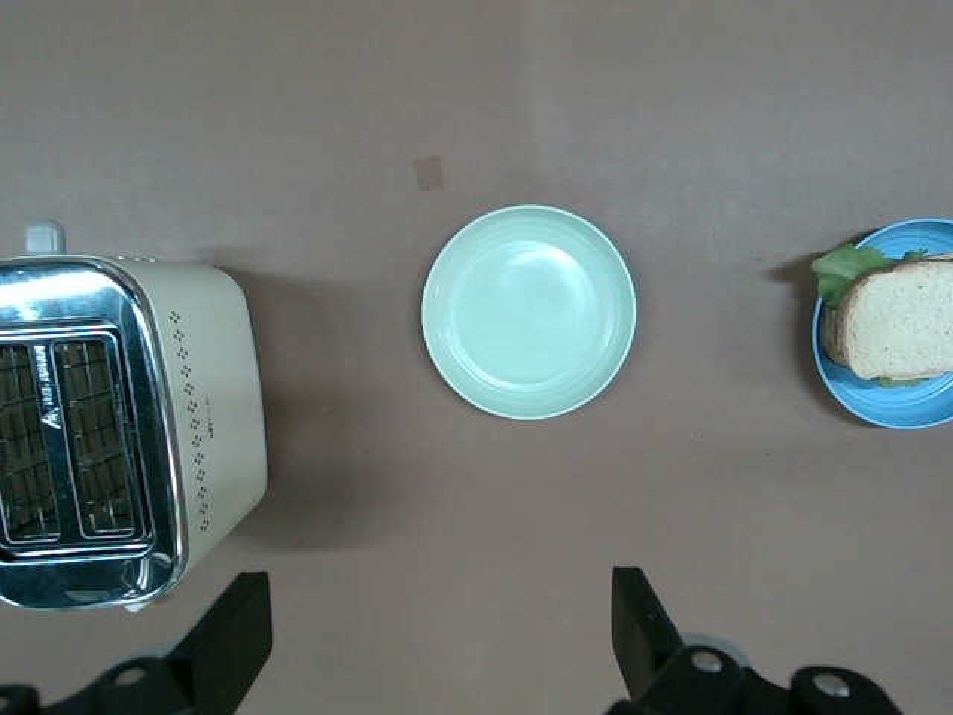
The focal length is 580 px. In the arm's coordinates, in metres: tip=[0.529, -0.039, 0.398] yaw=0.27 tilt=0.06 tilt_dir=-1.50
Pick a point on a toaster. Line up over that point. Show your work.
Toaster: at (134, 420)
Where the gripper would land: (475, 366)
Error right in the image ≈ -0.230 m
Error up in the image ≈ -0.007 m
Image right, in the arm's axes = (cos(yaw), sin(yaw)) = (cos(0.27), sin(0.27)) = (0.964, 0.267)
Image up, in the arm's axes = (-sin(yaw), cos(yaw)) = (-0.267, 0.964)
Move = error right * image right + error up * image up = -0.230 * (0.964, 0.267) + (-0.007) * (-0.267, 0.964) = (-0.220, -0.068) m
New position = tip + move = (0.529, -0.039) + (-0.220, -0.068) = (0.309, -0.107) m
Length of the move = sqrt((-0.220)^2 + (-0.068)^2) = 0.230 m
Lined up before moving (within 0.02 m)? 0.230 >= 0.02, so no
